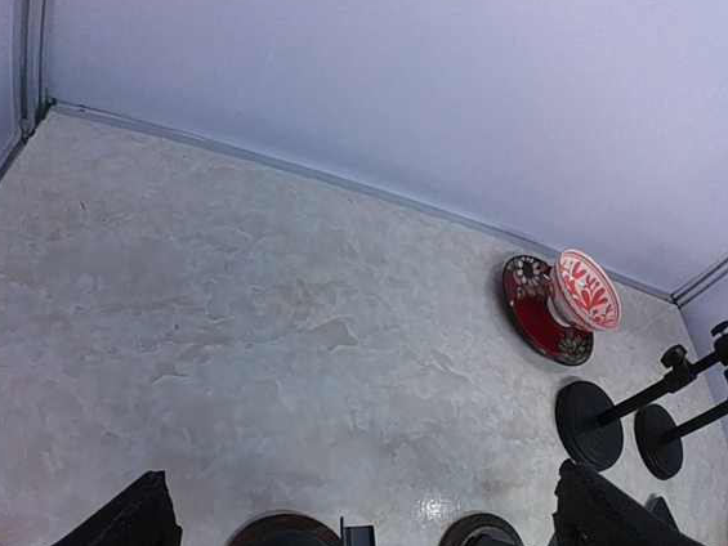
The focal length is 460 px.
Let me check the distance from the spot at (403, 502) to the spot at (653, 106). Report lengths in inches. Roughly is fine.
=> About 21 inches.
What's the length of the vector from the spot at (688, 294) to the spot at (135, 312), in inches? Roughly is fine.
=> About 40 inches.
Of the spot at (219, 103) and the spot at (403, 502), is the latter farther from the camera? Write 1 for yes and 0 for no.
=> 0
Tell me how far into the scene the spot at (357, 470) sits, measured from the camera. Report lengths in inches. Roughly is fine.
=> About 13 inches.
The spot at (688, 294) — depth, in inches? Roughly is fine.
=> About 33 inches.
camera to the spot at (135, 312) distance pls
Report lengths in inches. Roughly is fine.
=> About 13 inches.
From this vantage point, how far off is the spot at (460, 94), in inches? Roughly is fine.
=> About 18 inches.
